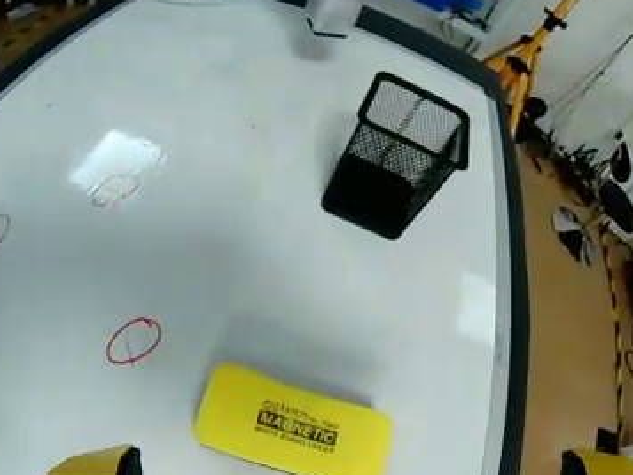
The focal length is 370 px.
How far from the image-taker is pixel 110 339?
0.678 ft

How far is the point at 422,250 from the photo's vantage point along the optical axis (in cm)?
30.8

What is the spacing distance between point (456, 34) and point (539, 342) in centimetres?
168.5

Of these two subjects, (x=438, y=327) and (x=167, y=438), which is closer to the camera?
(x=167, y=438)

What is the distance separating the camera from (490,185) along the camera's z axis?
15.31 inches

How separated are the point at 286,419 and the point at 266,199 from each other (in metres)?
0.170

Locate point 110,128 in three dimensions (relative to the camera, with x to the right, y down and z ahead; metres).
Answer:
(-0.189, -0.106, 0.297)

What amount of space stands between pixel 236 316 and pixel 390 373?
11.2 centimetres

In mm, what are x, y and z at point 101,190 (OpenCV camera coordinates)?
(-170, -43, 262)

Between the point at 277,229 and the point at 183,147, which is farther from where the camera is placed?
the point at 183,147

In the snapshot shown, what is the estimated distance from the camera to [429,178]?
9.53 inches

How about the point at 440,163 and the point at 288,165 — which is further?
the point at 288,165

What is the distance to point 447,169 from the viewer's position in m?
0.229

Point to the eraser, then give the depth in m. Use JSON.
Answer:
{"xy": [293, 424], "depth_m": 0.183}

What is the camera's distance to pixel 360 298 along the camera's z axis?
10.53 inches

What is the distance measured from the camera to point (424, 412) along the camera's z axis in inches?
9.09

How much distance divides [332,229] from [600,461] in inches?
9.76

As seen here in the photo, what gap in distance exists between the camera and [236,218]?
278 mm
